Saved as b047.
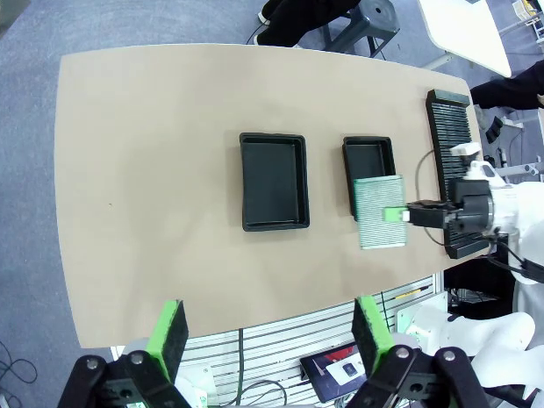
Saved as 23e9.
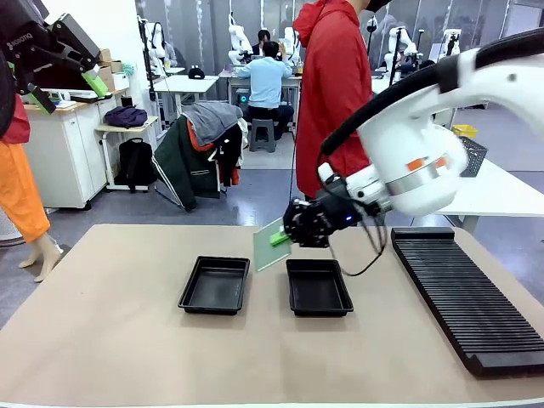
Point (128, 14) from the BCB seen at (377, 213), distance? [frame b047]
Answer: 1611mm.
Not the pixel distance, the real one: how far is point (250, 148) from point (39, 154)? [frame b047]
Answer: 1190mm.
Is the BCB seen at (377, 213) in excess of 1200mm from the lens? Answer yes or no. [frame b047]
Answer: No.
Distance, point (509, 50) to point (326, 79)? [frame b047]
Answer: 3393mm.
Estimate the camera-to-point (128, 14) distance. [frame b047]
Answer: 1337mm.
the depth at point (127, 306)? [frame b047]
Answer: 535mm.
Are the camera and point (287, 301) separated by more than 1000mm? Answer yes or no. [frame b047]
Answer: No.
